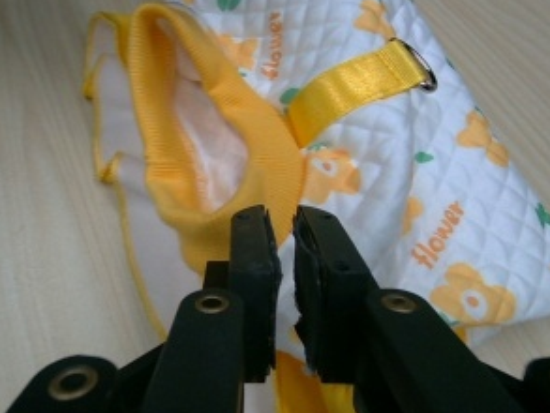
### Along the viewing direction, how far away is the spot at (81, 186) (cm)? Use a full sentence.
The spot at (81, 186) lies at roughly 17.9 centimeters from the camera.

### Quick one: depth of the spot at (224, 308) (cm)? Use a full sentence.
The spot at (224, 308) appears at a camera distance of 6.8 centimeters.

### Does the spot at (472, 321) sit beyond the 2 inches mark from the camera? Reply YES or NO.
YES

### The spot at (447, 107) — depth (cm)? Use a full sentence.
Measured from the camera, the spot at (447, 107) is 17.2 centimeters away.

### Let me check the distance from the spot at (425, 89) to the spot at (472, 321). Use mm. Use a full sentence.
The real-world distance between the spot at (425, 89) and the spot at (472, 321) is approximately 87 millimeters.

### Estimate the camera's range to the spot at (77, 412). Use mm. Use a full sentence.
The camera sees the spot at (77, 412) at a depth of 50 millimeters.

